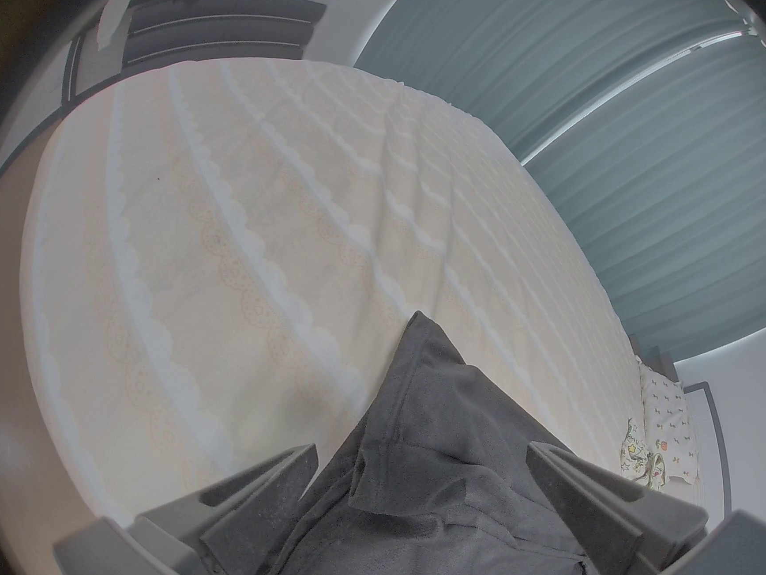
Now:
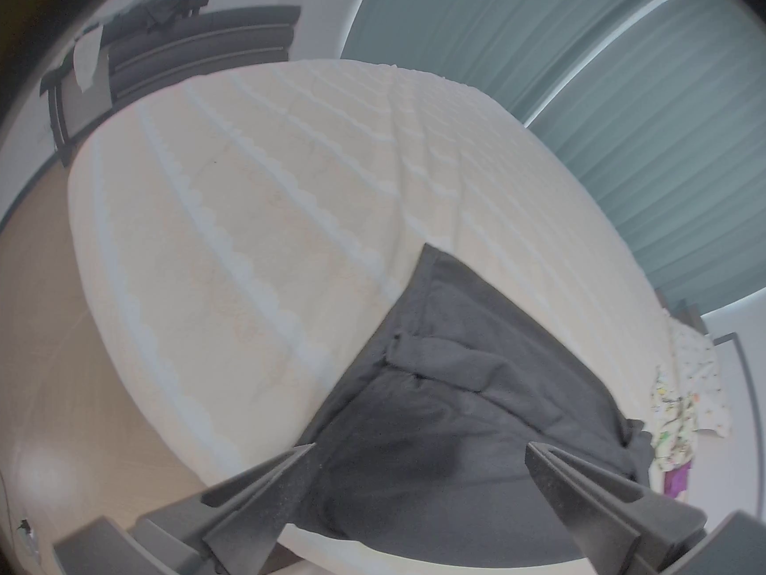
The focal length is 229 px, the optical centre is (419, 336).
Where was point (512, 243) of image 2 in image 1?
[499, 306]
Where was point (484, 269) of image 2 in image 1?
[463, 344]
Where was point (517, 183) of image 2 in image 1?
[509, 230]
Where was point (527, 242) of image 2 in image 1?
[514, 303]
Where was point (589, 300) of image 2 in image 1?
[570, 365]
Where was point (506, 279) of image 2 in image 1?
[487, 355]
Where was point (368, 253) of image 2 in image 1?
[320, 331]
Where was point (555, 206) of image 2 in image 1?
[545, 256]
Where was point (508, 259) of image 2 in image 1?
[492, 329]
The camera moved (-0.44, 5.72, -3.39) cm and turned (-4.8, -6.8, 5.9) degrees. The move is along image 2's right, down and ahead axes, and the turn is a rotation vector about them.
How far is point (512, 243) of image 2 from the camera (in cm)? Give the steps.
Same point in image 1: (499, 306)
Lens distortion: too large to triangulate
Depth ≈ 28.5 cm
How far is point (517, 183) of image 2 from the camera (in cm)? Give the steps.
Same point in image 1: (509, 230)
Lens distortion: too large to triangulate
Depth ≈ 38.5 cm
